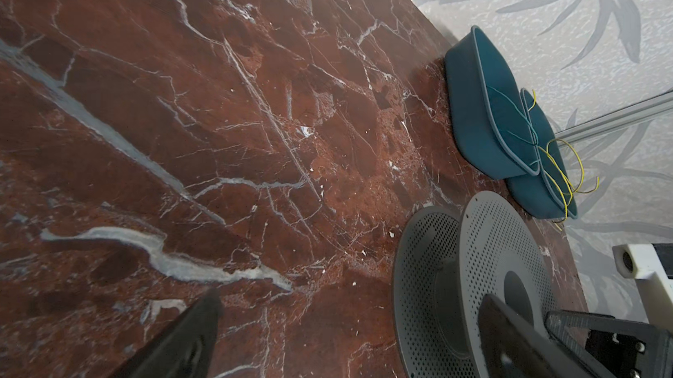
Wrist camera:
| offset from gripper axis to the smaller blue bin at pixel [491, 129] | 20.0 cm right and 5.1 cm down. |
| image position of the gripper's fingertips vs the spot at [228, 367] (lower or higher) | Higher. |
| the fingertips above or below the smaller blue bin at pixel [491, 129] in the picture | Below. |
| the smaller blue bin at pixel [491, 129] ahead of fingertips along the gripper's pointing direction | 28.4 cm. |
